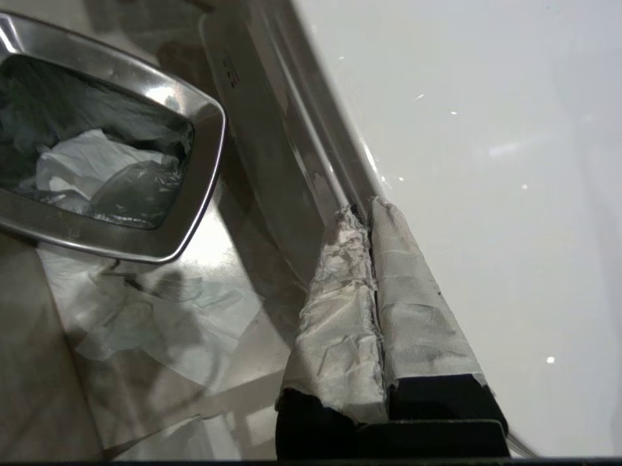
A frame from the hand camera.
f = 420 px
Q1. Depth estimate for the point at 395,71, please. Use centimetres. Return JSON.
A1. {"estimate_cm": 27.1}

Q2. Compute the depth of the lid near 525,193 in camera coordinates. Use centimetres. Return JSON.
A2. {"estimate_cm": 30.0}

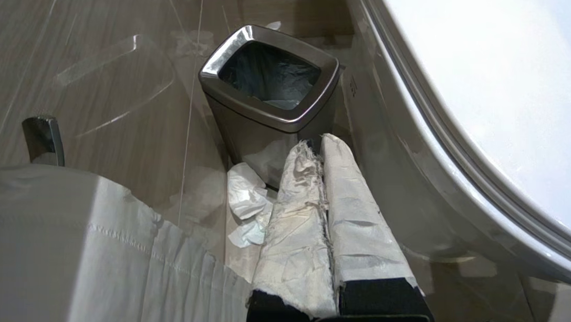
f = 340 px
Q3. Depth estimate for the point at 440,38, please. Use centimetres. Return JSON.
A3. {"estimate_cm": 38.0}

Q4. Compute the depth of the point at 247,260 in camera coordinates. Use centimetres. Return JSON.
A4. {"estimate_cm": 71.1}

